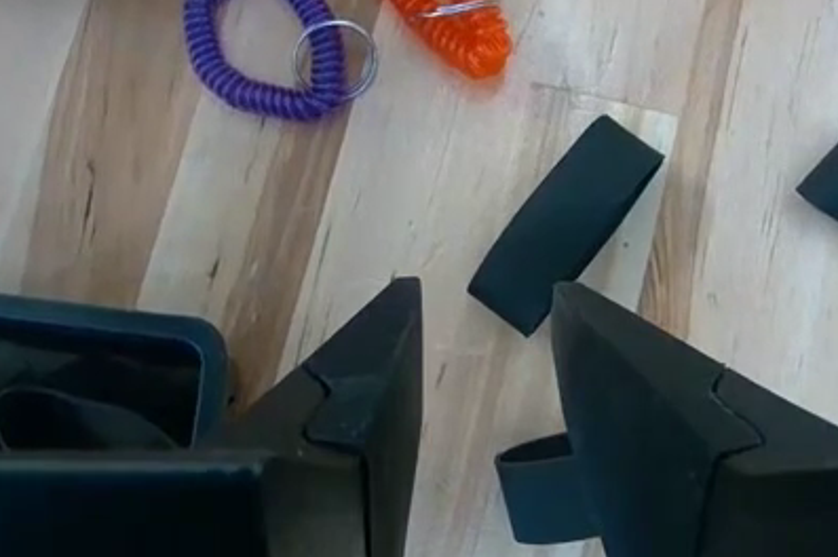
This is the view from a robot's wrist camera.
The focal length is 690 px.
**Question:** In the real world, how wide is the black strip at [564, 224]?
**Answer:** The breadth of the black strip at [564, 224] is about 2.1 centimeters.

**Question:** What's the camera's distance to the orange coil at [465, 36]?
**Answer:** Relative to the camera, the orange coil at [465, 36] sits at a depth of 18.0 centimeters.

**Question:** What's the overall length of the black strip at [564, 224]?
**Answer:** At full length, the black strip at [564, 224] measures close to 5.8 centimeters.

